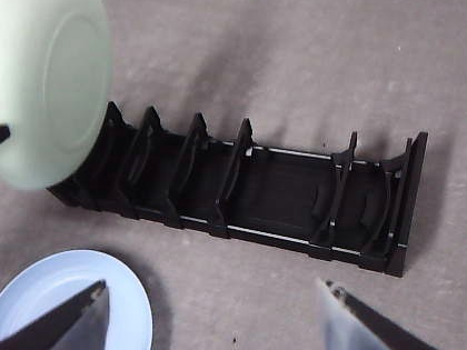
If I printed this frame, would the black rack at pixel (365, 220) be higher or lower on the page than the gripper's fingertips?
higher
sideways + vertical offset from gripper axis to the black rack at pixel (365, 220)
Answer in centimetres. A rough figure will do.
right: 15, down: 13
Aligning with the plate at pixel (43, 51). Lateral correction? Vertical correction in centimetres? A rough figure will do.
left: 14, up: 4
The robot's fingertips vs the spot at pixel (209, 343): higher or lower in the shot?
higher
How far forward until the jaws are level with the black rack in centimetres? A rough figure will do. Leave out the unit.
35
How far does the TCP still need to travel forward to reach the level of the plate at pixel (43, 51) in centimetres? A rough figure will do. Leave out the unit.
30
